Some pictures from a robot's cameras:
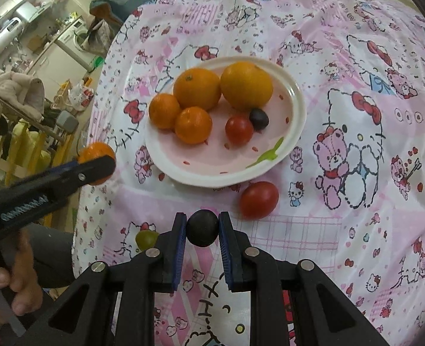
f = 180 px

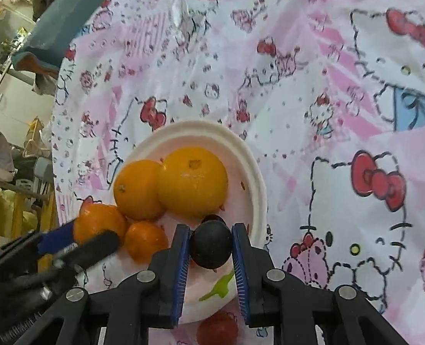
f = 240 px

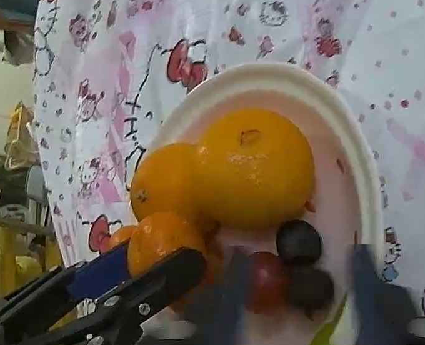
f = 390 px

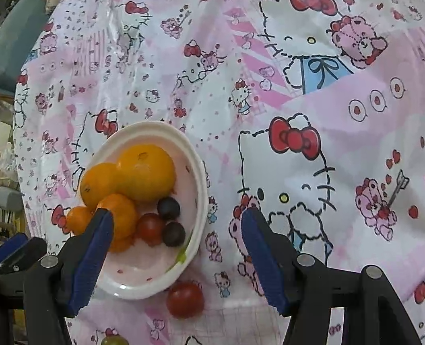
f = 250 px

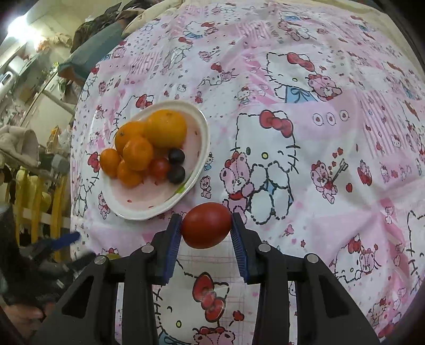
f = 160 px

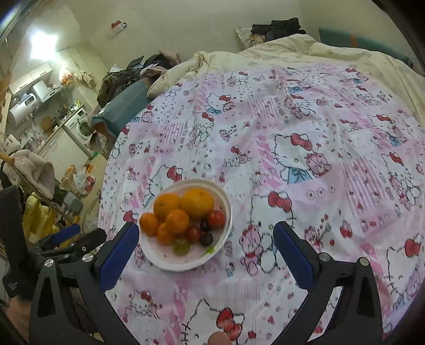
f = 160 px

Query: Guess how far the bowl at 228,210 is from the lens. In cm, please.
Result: 28.4
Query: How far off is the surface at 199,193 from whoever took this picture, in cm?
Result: 29.7
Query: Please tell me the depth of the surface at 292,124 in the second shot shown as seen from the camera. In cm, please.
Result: 19.0
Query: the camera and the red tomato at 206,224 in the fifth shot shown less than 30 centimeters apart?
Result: yes
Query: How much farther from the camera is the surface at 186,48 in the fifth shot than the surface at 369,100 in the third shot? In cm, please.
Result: 12.5
